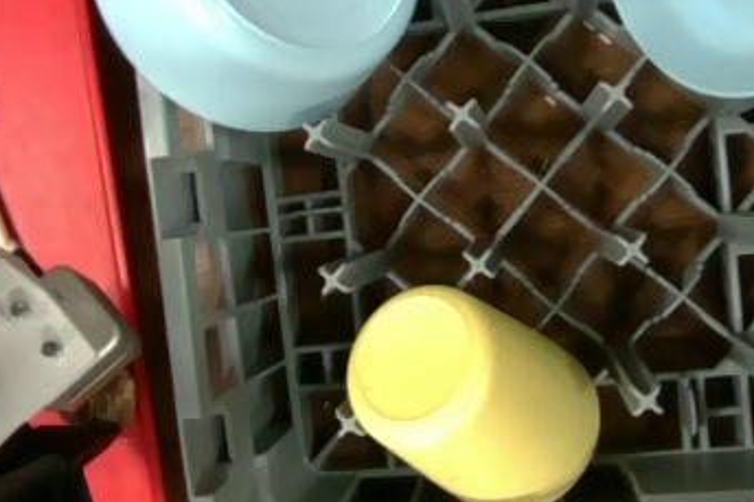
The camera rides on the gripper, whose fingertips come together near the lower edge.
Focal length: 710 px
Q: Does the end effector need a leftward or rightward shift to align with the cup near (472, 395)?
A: Right
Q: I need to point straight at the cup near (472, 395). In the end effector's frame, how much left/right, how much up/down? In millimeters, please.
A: Right: 17 mm / down: 70 mm
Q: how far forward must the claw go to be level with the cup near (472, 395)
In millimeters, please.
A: 113 mm
